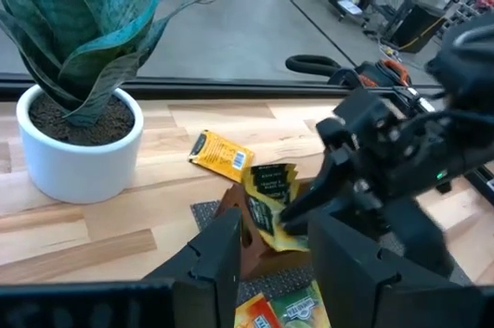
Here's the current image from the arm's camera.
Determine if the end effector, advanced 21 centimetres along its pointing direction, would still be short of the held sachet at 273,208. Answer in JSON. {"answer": false}
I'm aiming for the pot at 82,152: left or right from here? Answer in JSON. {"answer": "left"}
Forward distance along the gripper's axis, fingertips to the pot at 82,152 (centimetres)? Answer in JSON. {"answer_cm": 12.4}
